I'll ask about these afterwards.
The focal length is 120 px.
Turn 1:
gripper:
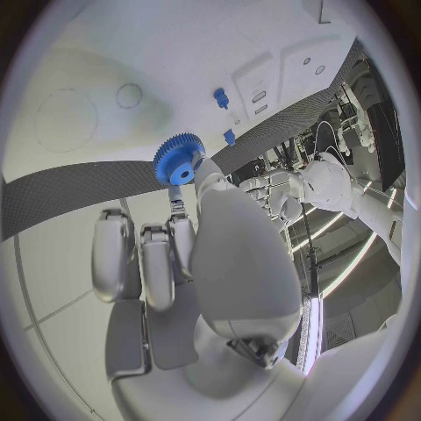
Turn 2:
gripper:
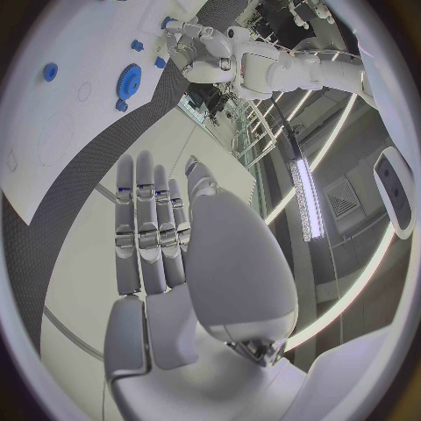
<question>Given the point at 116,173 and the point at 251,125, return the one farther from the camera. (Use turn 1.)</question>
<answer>The point at 251,125.</answer>
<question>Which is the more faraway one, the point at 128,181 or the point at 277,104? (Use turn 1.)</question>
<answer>The point at 128,181.</answer>
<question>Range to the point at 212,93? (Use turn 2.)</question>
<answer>About 157.5 centimeters.</answer>
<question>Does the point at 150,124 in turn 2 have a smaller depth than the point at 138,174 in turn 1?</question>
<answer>No.</answer>
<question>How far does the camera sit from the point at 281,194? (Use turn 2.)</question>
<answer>About 239.4 centimeters.</answer>
